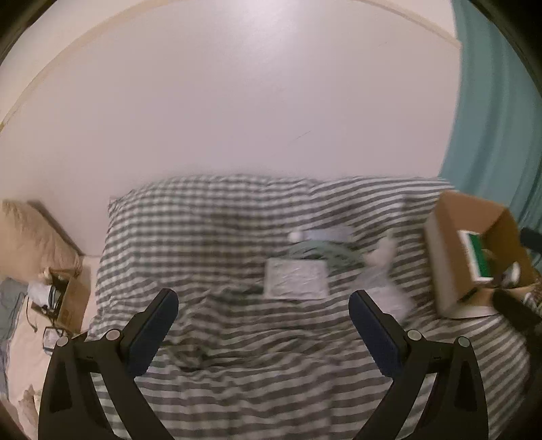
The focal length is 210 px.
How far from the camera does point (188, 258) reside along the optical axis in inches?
12.13

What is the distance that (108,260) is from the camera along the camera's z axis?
0.28 metres

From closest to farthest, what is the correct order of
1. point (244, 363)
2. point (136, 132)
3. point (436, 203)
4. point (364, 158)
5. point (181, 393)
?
point (181, 393)
point (244, 363)
point (436, 203)
point (136, 132)
point (364, 158)

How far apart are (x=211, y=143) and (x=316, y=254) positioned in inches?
10.52

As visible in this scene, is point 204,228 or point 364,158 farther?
point 364,158

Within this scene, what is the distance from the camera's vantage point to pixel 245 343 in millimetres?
228

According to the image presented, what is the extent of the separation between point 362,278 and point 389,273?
46 millimetres

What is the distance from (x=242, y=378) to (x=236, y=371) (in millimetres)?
14

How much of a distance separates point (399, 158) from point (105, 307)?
2.202ft

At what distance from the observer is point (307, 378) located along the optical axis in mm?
163

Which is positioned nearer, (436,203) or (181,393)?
(181,393)

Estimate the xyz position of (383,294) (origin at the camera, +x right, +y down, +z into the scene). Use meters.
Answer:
(0.171, 0.095, 0.260)

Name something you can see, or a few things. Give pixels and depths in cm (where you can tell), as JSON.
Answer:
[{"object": "small cardboard box", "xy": [69, 301]}, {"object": "brown cardboard box", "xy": [447, 261]}, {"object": "flat silver packet", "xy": [297, 279], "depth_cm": 30.6}, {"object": "teal curtain", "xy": [501, 117]}, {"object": "checked bed cover", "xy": [237, 338], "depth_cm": 23.4}, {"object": "pale wall", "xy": [237, 101], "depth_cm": 30.3}]

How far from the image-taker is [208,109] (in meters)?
0.31

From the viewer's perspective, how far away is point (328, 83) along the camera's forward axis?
0.29 meters

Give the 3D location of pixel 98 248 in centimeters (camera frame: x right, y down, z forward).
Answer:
(-51.9, 5.7, 49.1)

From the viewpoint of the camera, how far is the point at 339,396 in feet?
0.47

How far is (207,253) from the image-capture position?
31.6 centimetres
